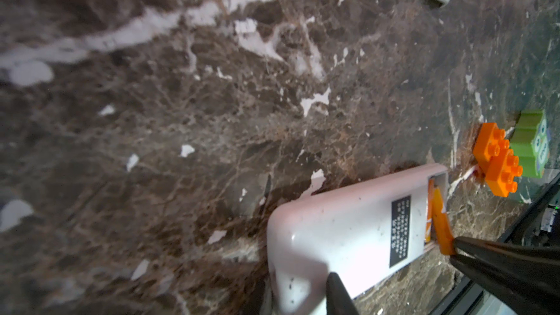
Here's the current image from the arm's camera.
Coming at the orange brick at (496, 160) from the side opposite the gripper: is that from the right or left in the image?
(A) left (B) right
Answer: B
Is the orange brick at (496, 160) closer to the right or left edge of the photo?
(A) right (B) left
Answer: A
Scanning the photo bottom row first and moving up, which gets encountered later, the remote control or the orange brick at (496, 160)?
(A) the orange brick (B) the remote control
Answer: A
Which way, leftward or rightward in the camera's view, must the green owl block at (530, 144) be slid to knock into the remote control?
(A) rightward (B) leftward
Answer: B
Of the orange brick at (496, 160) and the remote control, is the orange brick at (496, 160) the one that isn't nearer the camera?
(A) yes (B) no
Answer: A
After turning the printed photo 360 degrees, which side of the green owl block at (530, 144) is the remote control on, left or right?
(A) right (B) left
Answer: B
